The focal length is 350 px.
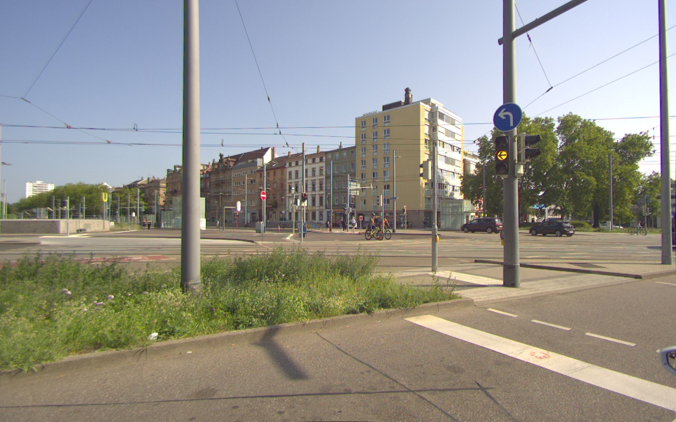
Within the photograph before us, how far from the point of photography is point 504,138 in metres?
7.24

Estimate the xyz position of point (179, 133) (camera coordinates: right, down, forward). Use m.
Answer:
(-2.52, -1.20, 5.42)

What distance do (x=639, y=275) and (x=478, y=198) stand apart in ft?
197

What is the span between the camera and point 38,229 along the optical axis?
34.0 metres

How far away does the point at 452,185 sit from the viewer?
240ft

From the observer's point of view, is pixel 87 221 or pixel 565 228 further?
pixel 87 221

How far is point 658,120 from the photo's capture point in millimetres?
11060

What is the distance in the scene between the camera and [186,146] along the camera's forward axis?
5512 millimetres

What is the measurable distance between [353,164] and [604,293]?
69.9 m

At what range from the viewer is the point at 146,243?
1868cm

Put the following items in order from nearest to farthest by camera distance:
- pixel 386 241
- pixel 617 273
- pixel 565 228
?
pixel 617 273
pixel 386 241
pixel 565 228

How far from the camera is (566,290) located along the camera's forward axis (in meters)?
7.01

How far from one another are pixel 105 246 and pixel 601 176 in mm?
67637

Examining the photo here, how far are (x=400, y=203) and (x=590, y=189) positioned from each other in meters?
32.9

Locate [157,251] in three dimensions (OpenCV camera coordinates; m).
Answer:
(-7.49, 1.52, 14.23)

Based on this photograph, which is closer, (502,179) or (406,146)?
(502,179)

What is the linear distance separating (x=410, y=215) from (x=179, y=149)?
62.5 metres

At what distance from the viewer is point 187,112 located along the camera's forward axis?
5441mm

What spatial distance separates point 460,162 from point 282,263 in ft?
260

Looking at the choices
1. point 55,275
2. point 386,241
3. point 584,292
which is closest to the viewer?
point 55,275

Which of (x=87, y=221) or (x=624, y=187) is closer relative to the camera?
(x=87, y=221)

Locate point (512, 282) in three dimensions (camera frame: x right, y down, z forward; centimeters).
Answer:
(372, 145, 750)

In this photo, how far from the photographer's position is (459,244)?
19.0 m
